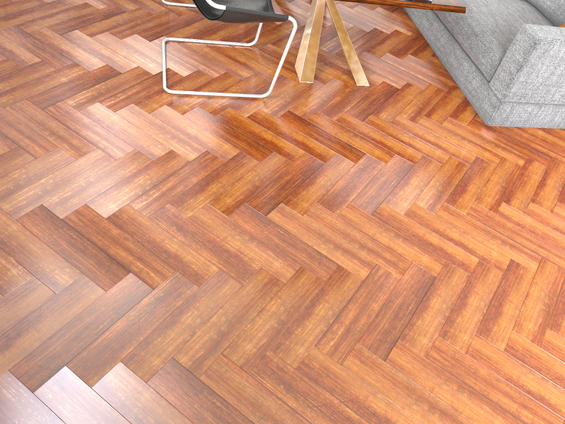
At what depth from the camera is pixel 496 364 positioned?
210cm

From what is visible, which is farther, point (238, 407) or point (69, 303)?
point (69, 303)

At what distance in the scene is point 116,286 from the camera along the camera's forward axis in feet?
6.70

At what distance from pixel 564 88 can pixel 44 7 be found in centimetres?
360

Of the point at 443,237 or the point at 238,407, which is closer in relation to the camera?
the point at 238,407

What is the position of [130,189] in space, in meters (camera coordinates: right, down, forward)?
(-0.75, -0.16, 2.42)

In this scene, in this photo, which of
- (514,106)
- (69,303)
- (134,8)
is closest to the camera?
(69,303)

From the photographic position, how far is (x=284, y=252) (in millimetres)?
2318

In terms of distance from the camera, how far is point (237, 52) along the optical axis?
347 cm

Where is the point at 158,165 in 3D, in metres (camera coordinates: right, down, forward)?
(-0.65, -0.30, 2.56)

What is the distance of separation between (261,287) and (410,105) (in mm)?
1917

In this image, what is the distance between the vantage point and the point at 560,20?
12.3ft

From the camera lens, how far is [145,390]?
177 cm

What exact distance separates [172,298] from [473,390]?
1.30m

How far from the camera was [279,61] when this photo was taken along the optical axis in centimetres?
349

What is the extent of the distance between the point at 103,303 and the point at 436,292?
149 centimetres

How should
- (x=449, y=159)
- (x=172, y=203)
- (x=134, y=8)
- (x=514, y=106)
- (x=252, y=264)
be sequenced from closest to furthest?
(x=252, y=264), (x=172, y=203), (x=449, y=159), (x=514, y=106), (x=134, y=8)

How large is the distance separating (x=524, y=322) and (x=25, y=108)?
9.18 ft

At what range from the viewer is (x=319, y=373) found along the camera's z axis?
194cm

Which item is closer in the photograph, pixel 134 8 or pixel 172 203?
pixel 172 203

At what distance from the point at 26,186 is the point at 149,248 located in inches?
27.0

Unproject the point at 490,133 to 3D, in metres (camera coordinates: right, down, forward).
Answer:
(1.42, -0.61, 3.33)

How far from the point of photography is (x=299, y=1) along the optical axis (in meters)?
4.20
